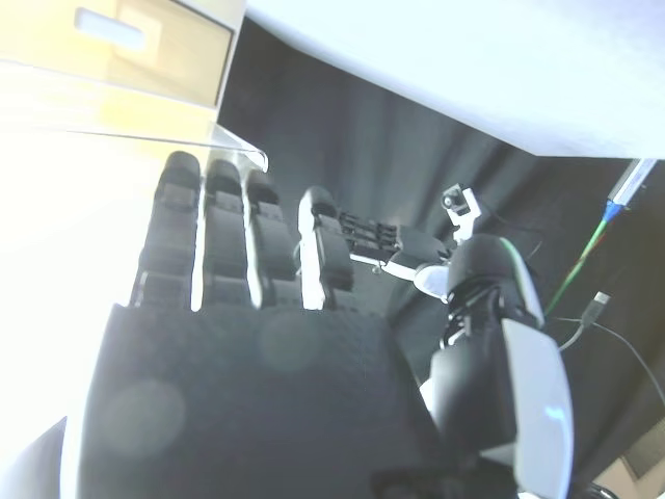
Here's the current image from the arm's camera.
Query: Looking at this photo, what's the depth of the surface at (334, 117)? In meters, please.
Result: The camera is 0.813 meters from the surface at (334, 117).
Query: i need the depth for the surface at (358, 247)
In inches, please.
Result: Looks like 16.9 inches.
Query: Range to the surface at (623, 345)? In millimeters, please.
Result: Looks like 864 millimeters.
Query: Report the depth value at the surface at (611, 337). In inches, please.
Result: Approximately 34.0 inches.
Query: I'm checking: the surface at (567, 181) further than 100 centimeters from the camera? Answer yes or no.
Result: No.
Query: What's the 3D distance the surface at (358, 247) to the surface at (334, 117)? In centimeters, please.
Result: Roughly 51.7 centimeters in a straight line.
